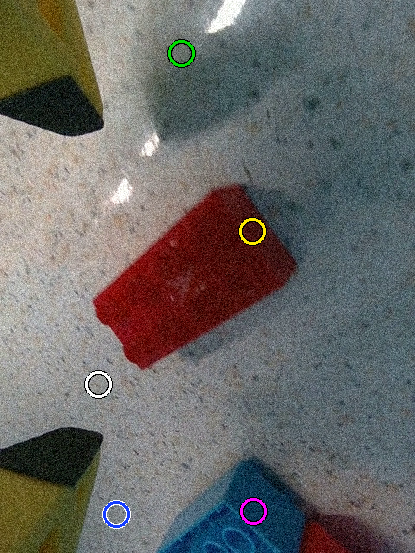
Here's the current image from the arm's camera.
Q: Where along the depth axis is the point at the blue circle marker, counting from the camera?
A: 7.9 inches.
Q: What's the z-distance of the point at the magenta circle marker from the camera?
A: 4.7 inches.
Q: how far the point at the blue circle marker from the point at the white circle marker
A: 3.8 inches.
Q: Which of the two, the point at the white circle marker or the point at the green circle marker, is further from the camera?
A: The point at the white circle marker.
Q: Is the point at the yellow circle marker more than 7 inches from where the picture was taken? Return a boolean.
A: False
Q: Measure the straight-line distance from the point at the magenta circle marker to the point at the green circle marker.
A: 6.0 inches.
